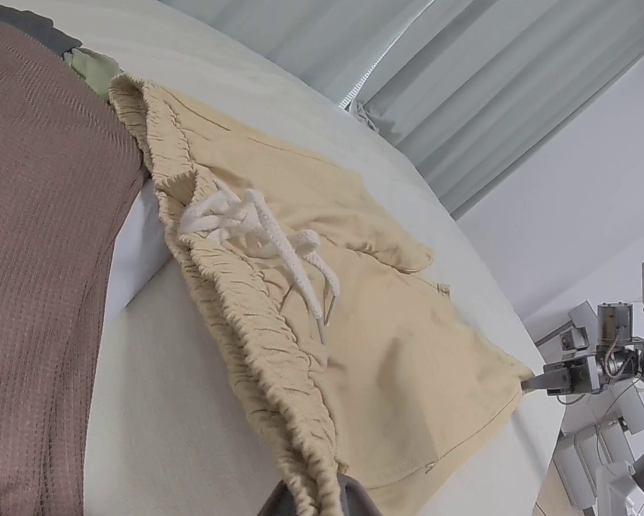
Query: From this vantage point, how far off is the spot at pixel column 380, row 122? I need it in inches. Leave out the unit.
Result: 59.4
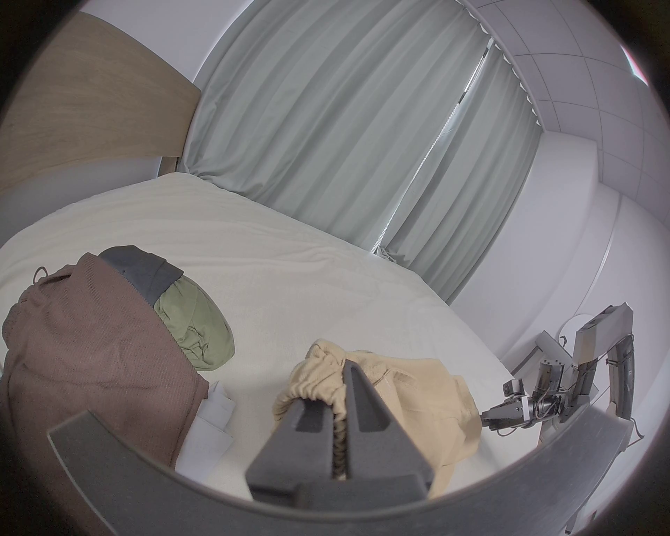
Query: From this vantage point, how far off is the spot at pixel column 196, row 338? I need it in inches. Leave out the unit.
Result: 7.4
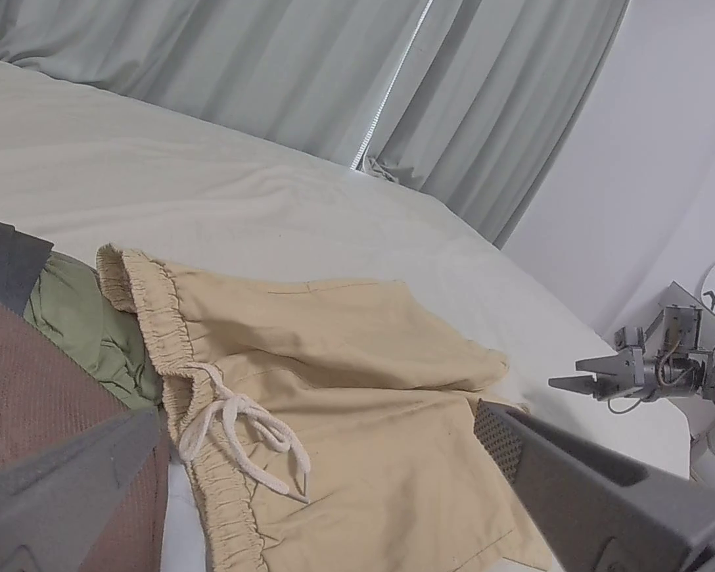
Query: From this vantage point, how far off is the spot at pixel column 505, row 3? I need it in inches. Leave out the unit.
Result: 44.2
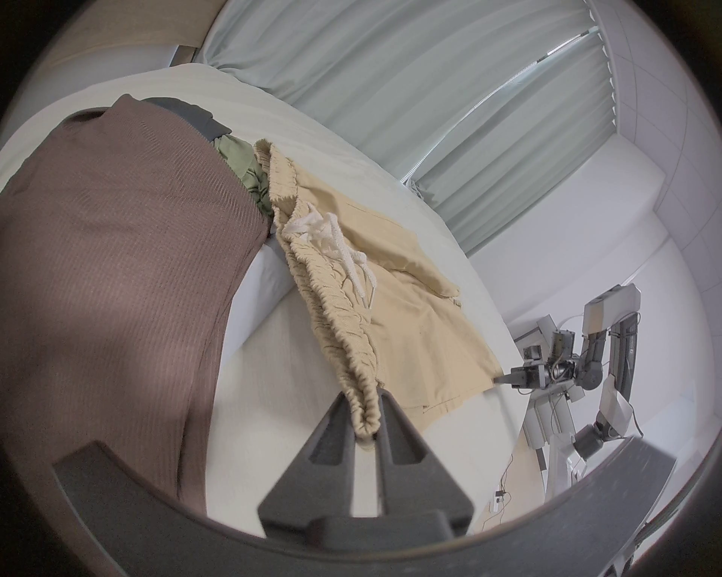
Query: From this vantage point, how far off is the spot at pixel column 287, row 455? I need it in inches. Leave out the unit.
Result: 4.0
